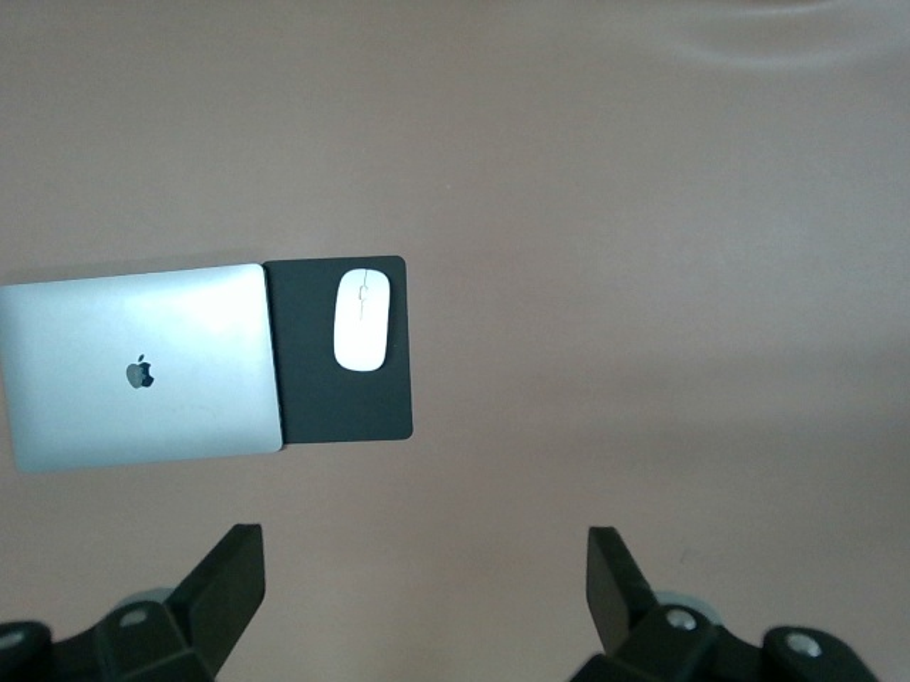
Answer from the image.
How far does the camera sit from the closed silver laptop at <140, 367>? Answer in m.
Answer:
0.612m
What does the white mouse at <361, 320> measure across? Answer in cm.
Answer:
6.0cm
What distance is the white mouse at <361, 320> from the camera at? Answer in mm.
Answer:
612mm
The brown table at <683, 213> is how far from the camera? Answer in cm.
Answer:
62.2cm
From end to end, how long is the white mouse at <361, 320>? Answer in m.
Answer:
0.114m
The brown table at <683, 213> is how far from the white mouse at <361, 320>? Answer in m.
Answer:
0.382m
